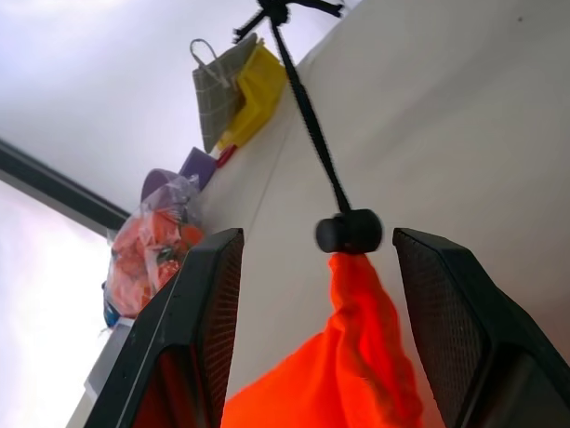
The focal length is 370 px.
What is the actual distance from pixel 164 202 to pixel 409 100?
0.326 meters

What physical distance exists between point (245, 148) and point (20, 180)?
60.3cm

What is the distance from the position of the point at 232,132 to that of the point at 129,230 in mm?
226

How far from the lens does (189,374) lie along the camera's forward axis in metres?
0.062

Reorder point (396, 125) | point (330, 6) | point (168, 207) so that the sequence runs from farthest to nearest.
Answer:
point (168, 207)
point (396, 125)
point (330, 6)

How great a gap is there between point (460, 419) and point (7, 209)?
1.001 meters

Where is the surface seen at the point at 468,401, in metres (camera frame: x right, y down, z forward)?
(0.033, 0.034, 0.065)

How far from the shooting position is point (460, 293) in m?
0.067

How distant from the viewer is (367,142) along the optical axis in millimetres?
273

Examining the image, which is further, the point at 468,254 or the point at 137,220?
the point at 137,220

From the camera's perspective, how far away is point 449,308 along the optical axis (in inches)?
2.76

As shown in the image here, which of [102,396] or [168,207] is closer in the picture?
[102,396]

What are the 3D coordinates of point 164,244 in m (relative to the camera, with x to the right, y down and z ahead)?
(-0.143, 0.036, 0.434)

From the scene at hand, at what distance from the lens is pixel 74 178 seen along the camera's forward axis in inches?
36.22

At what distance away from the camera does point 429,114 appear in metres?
0.232

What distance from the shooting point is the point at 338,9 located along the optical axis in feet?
0.423

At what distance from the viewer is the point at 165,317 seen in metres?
0.064

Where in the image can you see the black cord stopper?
[350, 232]
